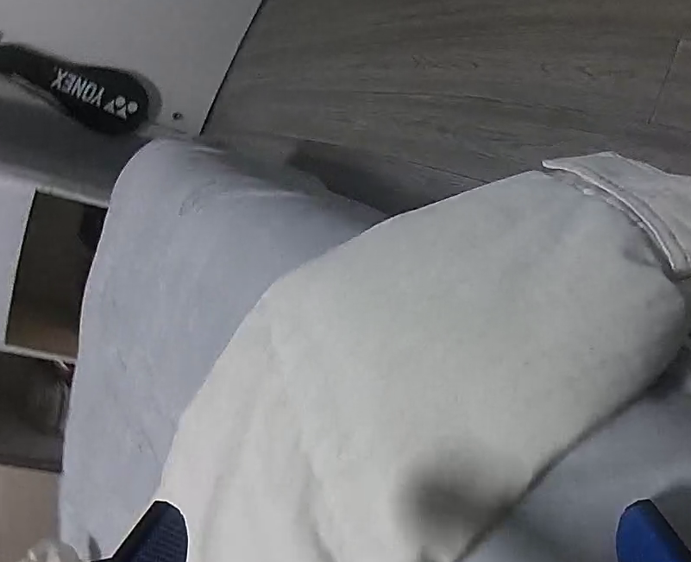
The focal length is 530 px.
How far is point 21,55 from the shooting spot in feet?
4.957

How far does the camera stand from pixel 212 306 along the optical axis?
36.5cm

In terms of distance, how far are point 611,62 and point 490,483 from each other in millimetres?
563

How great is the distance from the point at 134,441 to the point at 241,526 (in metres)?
0.321

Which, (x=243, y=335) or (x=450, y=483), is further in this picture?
(x=243, y=335)

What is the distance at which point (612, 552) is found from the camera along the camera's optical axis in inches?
4.31

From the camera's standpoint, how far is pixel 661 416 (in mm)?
125

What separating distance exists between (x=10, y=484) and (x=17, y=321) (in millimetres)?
520

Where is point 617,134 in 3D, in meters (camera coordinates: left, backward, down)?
(-0.284, -0.502, -0.168)

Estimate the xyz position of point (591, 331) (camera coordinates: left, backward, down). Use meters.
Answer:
(-0.071, -0.141, 0.013)

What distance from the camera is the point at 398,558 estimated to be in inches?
6.08

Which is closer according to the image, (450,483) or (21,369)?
(450,483)

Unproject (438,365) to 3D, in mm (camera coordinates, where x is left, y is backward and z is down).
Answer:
(-30, -170, 28)

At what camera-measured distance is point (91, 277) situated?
87.2 cm

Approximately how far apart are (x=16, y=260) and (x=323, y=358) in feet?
4.756

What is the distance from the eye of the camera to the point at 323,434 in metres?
0.195

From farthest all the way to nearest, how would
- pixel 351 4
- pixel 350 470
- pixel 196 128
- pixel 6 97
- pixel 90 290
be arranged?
pixel 196 128, pixel 6 97, pixel 351 4, pixel 90 290, pixel 350 470

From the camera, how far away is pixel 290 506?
19.7cm

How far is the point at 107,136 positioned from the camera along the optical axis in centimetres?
176.1

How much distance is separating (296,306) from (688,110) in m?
0.452

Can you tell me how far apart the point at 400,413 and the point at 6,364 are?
1.917m

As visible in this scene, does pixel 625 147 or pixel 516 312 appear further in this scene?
pixel 625 147

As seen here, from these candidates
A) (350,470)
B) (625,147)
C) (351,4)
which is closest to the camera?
(350,470)
